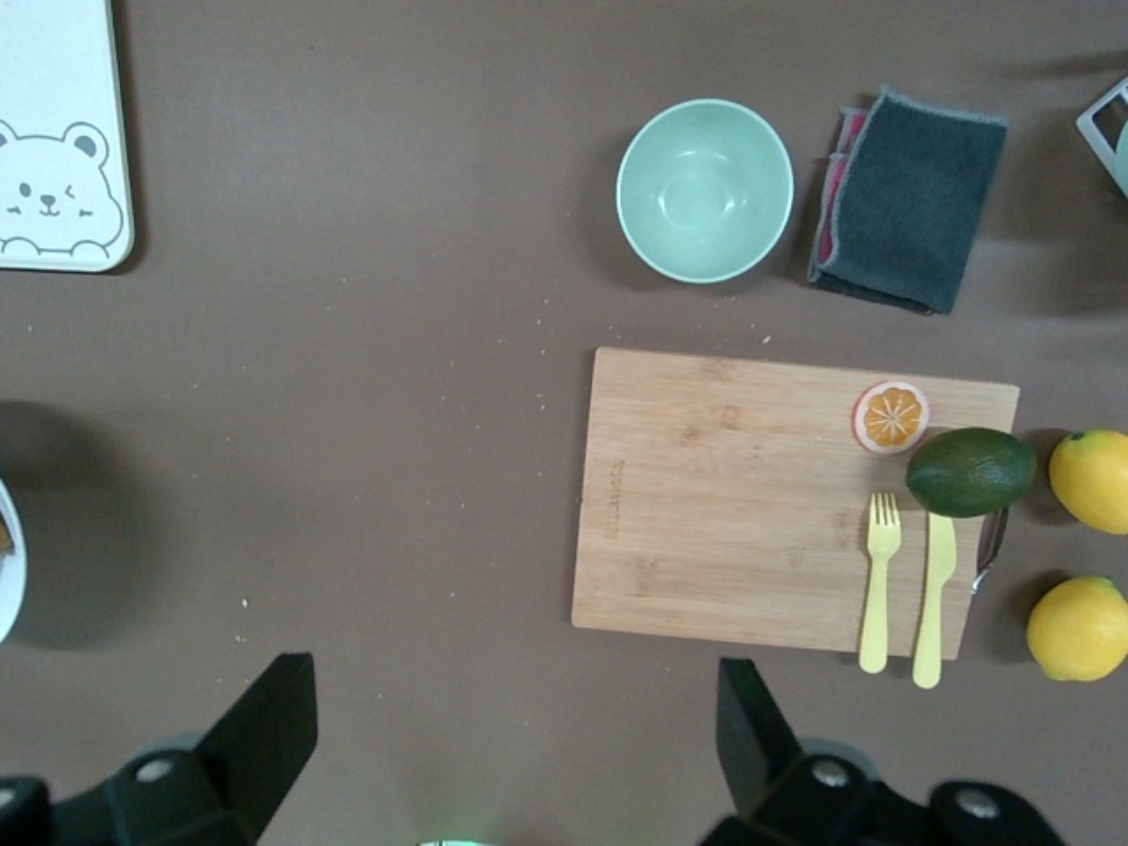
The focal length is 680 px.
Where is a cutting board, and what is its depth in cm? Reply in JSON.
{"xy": [730, 480], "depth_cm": 54.2}
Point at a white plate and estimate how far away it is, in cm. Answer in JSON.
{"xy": [13, 563], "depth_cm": 54.9}
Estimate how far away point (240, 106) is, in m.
0.51
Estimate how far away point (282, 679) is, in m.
0.14
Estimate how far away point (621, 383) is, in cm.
53.0
